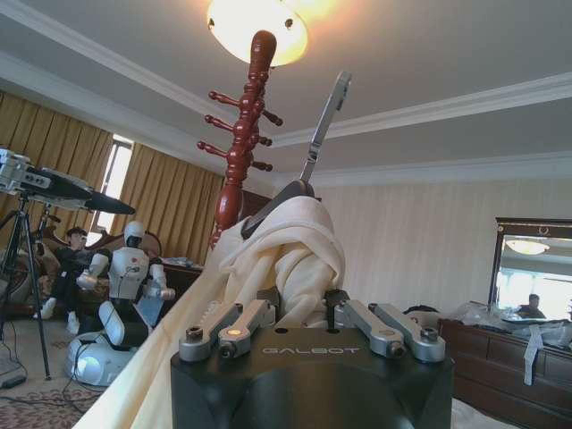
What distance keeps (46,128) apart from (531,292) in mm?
5510

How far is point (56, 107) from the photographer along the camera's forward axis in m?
4.12

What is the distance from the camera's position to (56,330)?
3.06m

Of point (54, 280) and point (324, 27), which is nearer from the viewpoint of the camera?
point (324, 27)

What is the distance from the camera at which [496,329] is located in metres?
2.74

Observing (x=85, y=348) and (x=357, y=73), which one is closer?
(x=85, y=348)

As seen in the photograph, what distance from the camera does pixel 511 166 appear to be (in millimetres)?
3343

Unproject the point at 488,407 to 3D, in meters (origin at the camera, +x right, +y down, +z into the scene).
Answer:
(1.546, 1.422, 2.594)

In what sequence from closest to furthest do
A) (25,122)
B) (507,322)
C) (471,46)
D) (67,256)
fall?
1. (471,46)
2. (507,322)
3. (67,256)
4. (25,122)

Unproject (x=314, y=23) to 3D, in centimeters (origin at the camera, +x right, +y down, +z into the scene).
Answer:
(21.5, -128.9, 231.2)

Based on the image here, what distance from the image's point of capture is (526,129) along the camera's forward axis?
2775mm

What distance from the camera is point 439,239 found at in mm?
3698

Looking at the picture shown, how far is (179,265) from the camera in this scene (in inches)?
133.97

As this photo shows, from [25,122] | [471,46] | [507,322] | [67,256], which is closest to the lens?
[471,46]

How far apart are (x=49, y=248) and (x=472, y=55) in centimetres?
399.6

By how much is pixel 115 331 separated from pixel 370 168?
3486 millimetres

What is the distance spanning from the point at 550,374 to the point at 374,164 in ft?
8.98

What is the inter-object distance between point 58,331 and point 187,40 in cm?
274.1

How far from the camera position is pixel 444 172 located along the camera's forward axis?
12.549 feet

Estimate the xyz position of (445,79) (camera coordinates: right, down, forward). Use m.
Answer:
(1.226, -1.030, 2.603)

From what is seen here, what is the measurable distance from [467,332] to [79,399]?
9.209 feet

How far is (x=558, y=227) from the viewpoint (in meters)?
2.91

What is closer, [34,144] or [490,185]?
[490,185]
